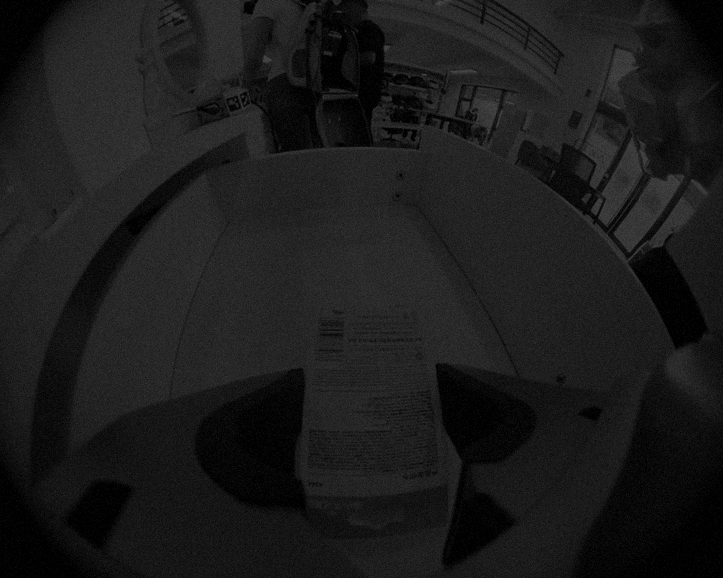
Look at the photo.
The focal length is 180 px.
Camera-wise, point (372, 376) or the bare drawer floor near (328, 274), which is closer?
Point (372, 376)
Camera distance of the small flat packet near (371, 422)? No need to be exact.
0.07 m
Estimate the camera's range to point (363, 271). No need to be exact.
0.18 m
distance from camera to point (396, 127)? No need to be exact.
3.03 m
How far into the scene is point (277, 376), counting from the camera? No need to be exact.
0.08 m
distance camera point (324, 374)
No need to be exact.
0.09 m
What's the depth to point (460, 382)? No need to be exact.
0.07 m
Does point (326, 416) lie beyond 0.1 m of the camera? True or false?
False
